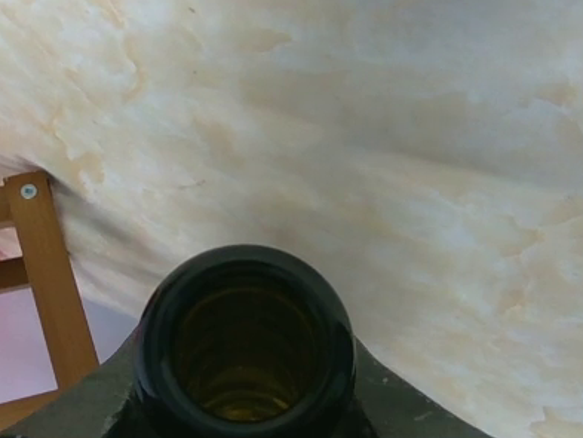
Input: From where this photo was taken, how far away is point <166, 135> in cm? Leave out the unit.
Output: 23.1
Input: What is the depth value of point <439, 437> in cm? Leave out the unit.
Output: 7.5
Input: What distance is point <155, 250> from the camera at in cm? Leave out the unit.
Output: 33.7
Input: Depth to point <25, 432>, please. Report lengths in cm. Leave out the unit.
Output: 7.3
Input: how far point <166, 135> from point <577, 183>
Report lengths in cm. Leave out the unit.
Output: 13.6
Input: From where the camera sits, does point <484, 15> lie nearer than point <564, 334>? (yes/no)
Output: Yes
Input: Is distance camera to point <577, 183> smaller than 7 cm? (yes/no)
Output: No
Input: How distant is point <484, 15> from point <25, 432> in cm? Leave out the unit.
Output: 11.4
